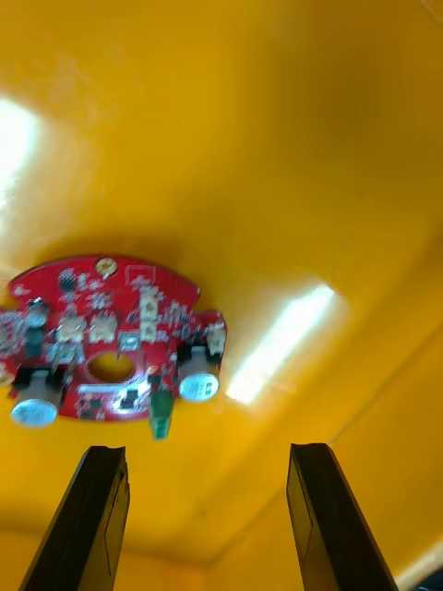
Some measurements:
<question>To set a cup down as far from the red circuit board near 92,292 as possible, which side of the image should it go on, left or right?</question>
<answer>Right</answer>
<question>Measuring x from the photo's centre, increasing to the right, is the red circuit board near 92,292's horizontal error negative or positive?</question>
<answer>Negative</answer>
